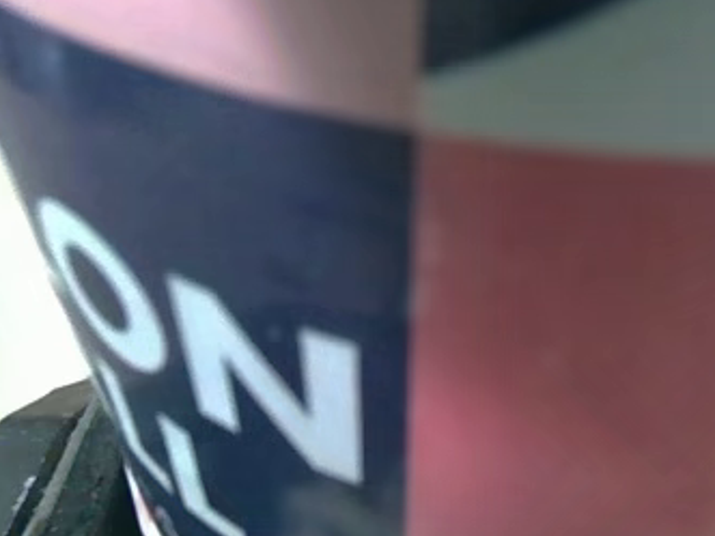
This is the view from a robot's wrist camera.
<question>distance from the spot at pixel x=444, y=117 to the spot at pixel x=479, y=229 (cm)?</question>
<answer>0.5 cm</answer>
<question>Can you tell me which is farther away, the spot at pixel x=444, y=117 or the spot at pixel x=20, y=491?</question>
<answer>The spot at pixel x=20, y=491</answer>
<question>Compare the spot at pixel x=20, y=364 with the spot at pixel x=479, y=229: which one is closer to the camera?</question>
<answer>The spot at pixel x=479, y=229</answer>
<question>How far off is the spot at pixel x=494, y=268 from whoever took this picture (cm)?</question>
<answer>3.7 cm</answer>
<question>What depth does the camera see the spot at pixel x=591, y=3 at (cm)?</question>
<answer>3.2 cm</answer>
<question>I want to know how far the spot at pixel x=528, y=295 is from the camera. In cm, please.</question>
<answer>3.7 cm</answer>
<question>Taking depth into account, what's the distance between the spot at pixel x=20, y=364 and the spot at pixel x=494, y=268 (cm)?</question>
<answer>12.2 cm</answer>
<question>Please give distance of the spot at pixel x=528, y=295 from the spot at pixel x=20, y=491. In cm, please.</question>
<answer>4.7 cm</answer>
